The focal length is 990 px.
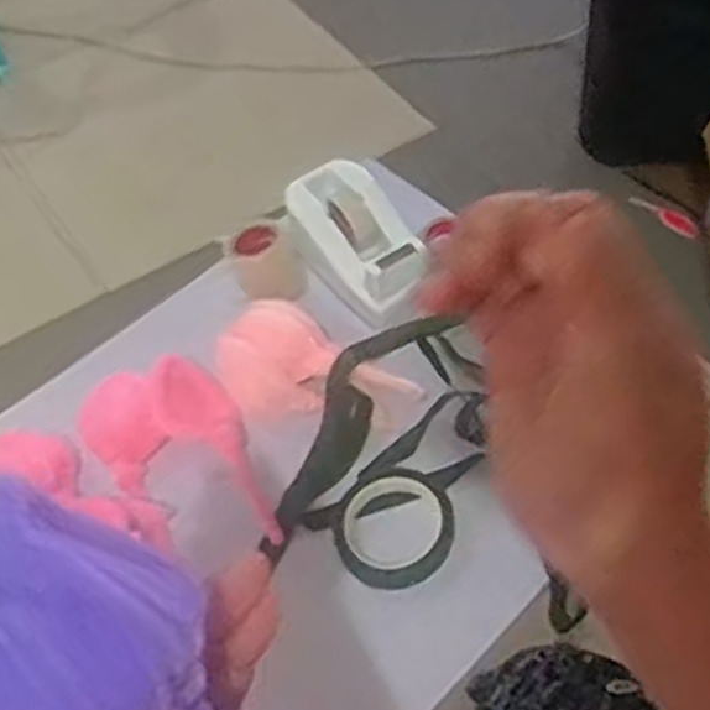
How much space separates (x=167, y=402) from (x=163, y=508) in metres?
0.054

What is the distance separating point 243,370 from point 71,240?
1.107 metres

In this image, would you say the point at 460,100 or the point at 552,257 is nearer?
the point at 552,257

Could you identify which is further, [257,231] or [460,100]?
[460,100]

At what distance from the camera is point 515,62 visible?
5.668 feet

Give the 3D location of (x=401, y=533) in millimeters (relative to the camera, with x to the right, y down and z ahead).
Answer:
(24, 86, 494)

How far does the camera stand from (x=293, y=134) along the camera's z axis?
1.573m

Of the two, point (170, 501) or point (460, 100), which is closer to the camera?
point (170, 501)

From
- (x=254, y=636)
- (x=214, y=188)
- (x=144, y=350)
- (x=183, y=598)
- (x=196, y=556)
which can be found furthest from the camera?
(x=214, y=188)

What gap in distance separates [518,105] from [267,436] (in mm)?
1361

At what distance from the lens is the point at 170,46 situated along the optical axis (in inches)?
71.73

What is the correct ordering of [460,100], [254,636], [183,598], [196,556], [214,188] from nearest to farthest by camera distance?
[183,598]
[254,636]
[196,556]
[214,188]
[460,100]

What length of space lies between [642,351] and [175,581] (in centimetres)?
13.1

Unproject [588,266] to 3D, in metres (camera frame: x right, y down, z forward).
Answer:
(0.064, -0.024, 0.264)

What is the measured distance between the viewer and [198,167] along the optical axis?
1.574 metres

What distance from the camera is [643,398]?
258mm

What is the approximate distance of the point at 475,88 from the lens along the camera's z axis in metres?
1.776

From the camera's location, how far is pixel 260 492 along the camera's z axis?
1.704 feet

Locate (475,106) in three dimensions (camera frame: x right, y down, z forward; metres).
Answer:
(0.222, -0.460, 1.785)

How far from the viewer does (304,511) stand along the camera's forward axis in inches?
20.11

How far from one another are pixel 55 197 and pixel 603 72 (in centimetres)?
87.9

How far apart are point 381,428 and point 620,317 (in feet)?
0.882

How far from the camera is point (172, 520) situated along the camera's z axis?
0.528m
